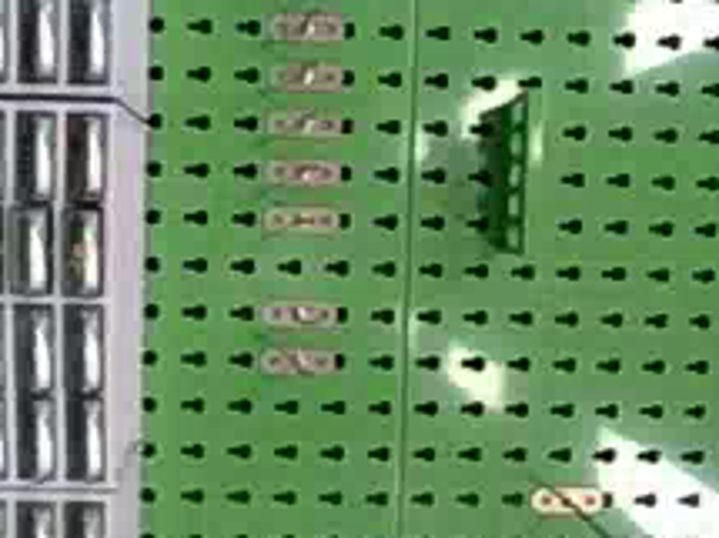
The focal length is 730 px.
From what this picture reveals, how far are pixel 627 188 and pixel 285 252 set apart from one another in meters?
0.37

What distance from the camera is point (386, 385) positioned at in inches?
30.74

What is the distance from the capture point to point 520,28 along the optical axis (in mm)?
775

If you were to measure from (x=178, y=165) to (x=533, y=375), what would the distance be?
1.440 feet

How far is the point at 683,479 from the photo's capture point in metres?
0.83

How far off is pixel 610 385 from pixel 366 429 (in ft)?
0.88

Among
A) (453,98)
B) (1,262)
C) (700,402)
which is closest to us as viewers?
(1,262)

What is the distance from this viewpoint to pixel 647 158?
0.80 meters

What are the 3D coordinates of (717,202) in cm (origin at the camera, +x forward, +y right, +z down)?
(81.4, 38.1, -7.2)

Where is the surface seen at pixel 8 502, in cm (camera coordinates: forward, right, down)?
(58.7, -29.9, 20.0)

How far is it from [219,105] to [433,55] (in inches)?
9.05

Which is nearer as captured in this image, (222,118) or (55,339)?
(55,339)

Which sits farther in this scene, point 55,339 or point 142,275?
point 142,275

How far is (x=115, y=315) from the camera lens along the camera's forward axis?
2.004 ft

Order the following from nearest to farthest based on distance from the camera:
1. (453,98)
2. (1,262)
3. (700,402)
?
(1,262), (453,98), (700,402)

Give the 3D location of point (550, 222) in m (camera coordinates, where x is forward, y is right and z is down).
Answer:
(0.792, 0.200, -0.050)

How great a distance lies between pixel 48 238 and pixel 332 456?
38.9 cm

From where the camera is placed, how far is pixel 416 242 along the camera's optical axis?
2.544 feet

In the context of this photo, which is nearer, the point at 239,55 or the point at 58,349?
the point at 58,349

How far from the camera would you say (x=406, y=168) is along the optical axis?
0.77 meters

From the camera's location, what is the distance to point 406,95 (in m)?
0.76

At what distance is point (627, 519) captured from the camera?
32.46 inches

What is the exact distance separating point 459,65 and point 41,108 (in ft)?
1.39
